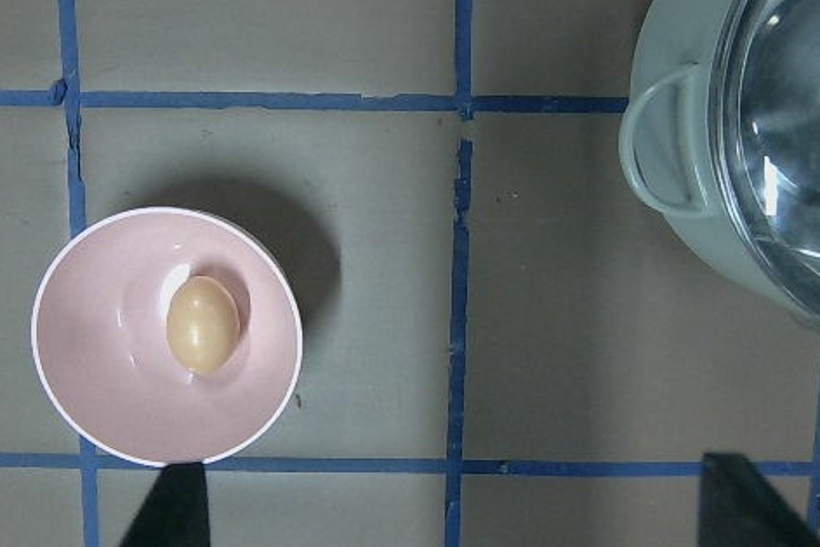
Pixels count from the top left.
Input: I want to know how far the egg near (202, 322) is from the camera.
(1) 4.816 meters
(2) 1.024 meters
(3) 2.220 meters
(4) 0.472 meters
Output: (4)
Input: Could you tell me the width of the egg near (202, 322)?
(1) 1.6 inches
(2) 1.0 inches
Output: (1)
